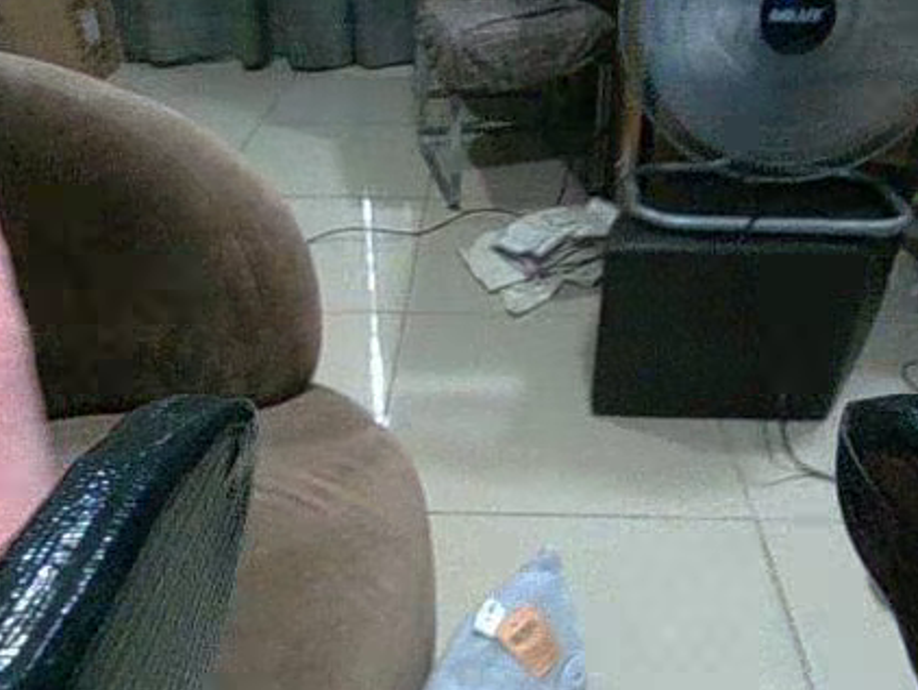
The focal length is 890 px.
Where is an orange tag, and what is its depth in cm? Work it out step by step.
Location: (527, 632)
Edges: (508, 614), (554, 663)
Size in the image = sqrt((554 - 508)^2 + (663 - 614)^2) = 67 px
Real size ≈ 4.8 cm
Depth = focal length * real size / size in the image = 890 * 4.8 / 67 = 63.8 cm
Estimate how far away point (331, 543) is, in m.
0.691
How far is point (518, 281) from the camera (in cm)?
170.5
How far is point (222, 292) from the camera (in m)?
0.788
